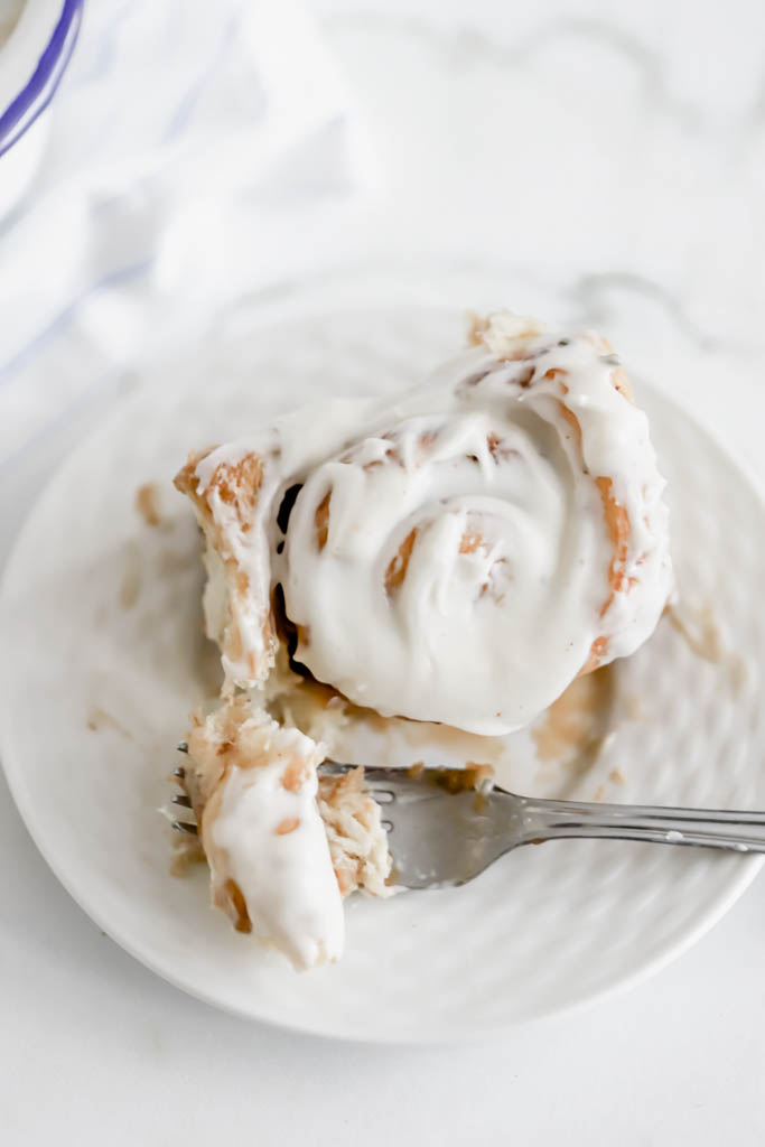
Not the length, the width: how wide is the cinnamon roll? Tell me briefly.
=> The cinnamon roll is roughly 7.5 cm across.
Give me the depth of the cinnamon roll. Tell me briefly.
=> In this image, the depth of the cinnamon roll is roughly 40.2 cm.
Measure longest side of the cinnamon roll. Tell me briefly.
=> The estimated length of the cinnamon roll is 11.5 cm.
